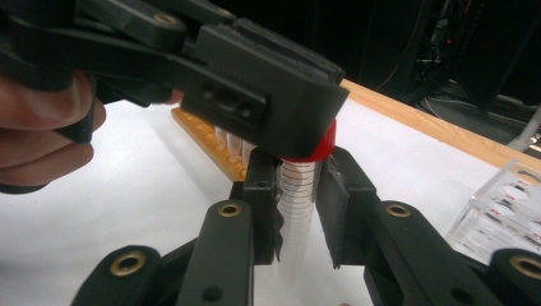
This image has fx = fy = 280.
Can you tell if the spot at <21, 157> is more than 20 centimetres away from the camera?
no
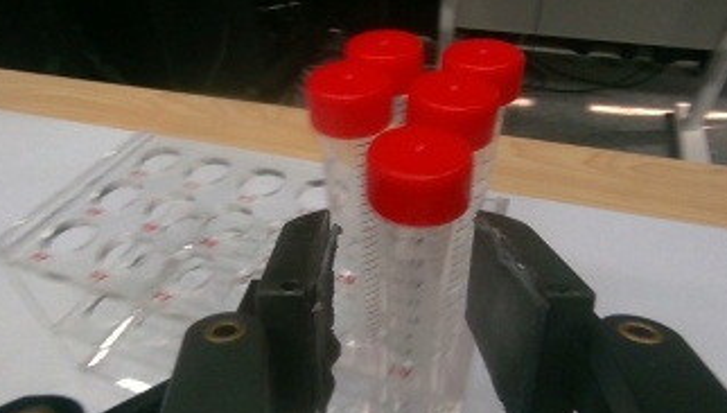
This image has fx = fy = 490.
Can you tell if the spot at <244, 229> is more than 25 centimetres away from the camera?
no
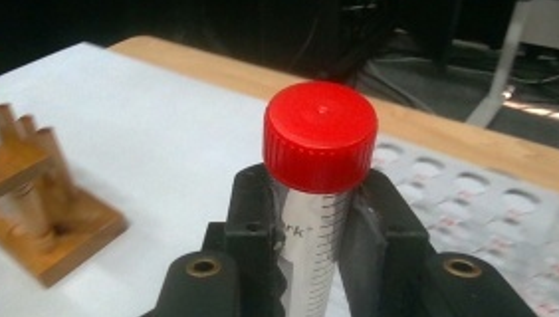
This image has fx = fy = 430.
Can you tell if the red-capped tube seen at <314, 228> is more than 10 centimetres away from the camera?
no
